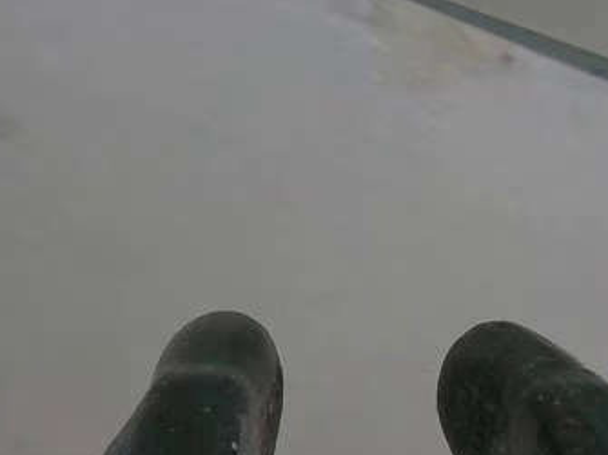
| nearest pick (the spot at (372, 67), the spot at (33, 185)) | The spot at (372, 67). |
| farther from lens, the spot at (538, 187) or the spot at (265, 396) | The spot at (538, 187). |
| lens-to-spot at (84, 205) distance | 482 millimetres. |
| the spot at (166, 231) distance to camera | 481 millimetres. |
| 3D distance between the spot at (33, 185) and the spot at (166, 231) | 90 millimetres. |
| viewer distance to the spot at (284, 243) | 471 millimetres. |
